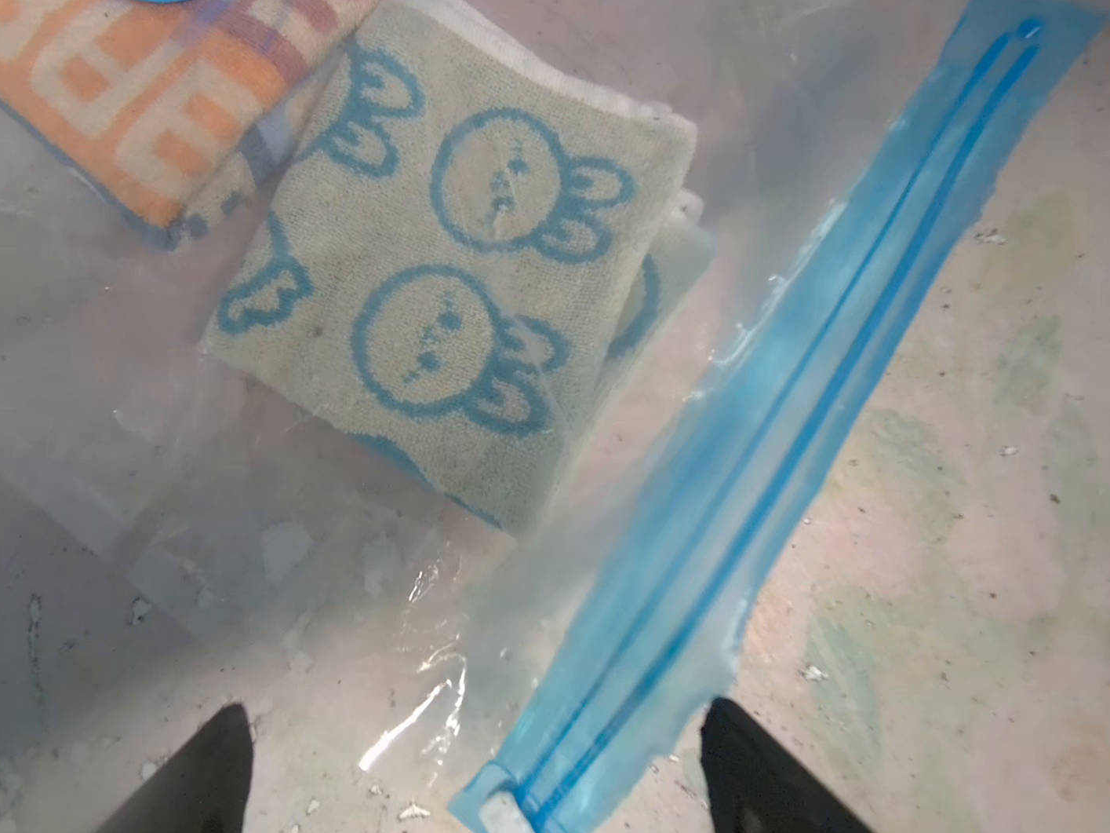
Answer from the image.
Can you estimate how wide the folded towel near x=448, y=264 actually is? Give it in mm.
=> approximately 138 millimetres
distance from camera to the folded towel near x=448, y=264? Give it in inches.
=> approximately 7.3 inches
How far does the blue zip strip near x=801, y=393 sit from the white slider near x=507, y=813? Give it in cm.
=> approximately 17.6 centimetres
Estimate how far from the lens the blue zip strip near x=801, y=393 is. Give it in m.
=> approximately 0.197 metres
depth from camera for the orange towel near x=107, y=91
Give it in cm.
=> approximately 18.0 centimetres
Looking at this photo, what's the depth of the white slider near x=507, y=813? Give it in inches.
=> approximately 7.2 inches
